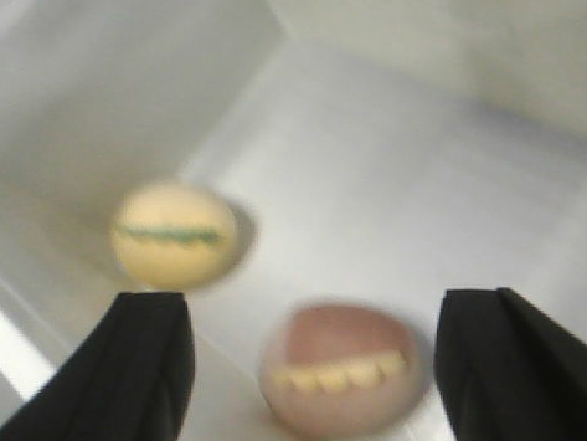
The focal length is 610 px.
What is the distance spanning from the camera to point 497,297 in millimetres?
107

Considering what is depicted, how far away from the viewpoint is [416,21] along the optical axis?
402mm

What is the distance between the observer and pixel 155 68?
1.540 ft

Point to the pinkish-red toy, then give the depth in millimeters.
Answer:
(344,370), 330 millimeters

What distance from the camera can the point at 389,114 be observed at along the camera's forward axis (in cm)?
46.5

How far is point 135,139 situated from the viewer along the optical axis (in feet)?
1.590

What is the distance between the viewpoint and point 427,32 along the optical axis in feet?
1.331

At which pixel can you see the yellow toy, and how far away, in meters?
(173, 235), 0.429 meters

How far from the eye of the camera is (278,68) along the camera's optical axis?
530 millimetres

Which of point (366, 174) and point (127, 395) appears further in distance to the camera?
point (366, 174)

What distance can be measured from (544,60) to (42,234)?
327 millimetres

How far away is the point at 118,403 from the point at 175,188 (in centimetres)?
37.4

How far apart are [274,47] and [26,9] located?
0.215m

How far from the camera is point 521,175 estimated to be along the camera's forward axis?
1.323ft

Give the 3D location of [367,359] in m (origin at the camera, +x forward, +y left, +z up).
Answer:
(0.331, -0.039, -0.073)

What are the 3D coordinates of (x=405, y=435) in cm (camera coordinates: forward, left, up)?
(36.7, -6.5, -12.4)

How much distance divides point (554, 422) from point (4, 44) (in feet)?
1.305

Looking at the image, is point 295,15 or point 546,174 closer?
point 546,174

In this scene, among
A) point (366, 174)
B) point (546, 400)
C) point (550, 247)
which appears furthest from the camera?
point (366, 174)
